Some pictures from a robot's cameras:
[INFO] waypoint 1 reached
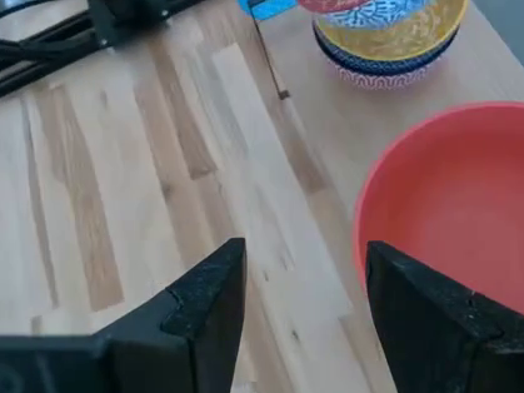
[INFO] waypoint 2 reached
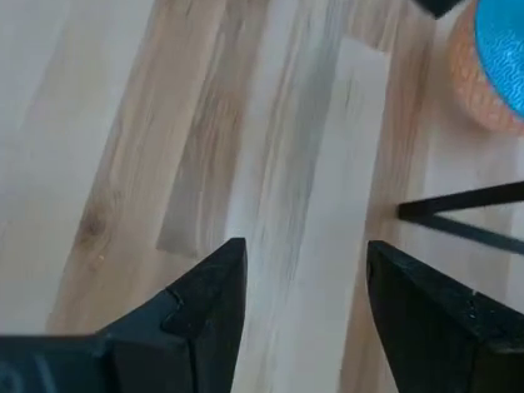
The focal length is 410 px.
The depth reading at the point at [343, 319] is 0.268 m.
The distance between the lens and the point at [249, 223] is 0.259 m.
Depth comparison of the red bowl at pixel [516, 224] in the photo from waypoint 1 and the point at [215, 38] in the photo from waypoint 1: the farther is the point at [215, 38] in the photo from waypoint 1.
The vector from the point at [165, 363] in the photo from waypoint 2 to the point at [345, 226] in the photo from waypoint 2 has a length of 0.240 m.
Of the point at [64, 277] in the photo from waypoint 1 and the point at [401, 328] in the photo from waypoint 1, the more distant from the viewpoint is the point at [64, 277] in the photo from waypoint 1.
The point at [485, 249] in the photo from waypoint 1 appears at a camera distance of 0.253 m.
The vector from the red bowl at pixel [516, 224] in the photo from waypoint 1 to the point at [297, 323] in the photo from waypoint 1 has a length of 0.288 m.
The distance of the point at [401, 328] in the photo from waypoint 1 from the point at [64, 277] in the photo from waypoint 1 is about 0.568 m.
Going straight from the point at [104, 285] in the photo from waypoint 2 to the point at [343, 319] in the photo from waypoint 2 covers 0.151 m.
